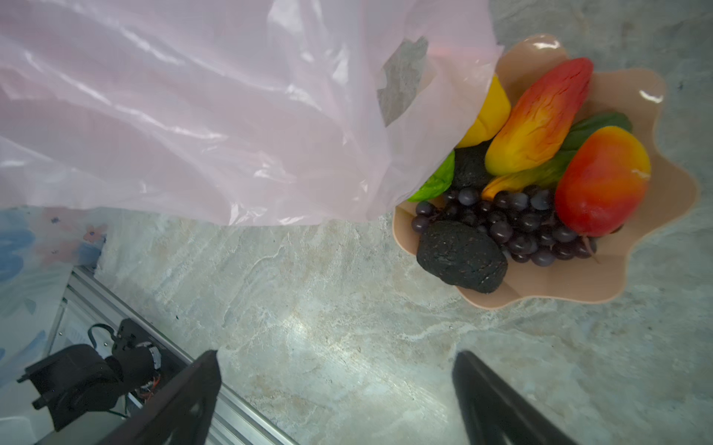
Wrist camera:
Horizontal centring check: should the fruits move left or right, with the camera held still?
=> Left.
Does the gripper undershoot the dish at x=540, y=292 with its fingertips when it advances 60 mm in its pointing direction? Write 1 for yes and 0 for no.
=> 1
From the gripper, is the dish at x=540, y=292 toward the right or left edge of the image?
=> Right.
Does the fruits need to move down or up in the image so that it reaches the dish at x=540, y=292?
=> Down.
